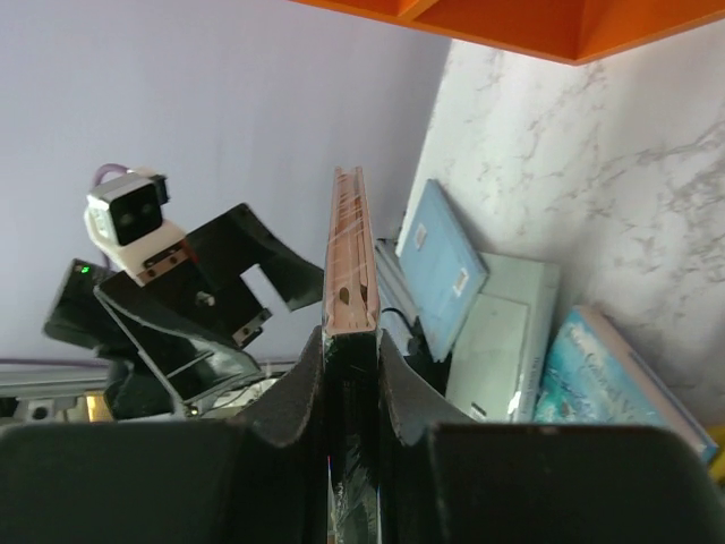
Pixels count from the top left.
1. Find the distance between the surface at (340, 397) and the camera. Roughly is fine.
Looks like 10 centimetres.
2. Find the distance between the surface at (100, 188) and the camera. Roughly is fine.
Looks like 31 centimetres.
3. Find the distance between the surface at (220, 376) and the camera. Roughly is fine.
Looks like 28 centimetres.
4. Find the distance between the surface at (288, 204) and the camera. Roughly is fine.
Looks like 74 centimetres.
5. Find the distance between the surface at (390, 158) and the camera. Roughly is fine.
Looks like 74 centimetres.
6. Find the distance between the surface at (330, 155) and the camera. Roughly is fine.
Looks like 71 centimetres.
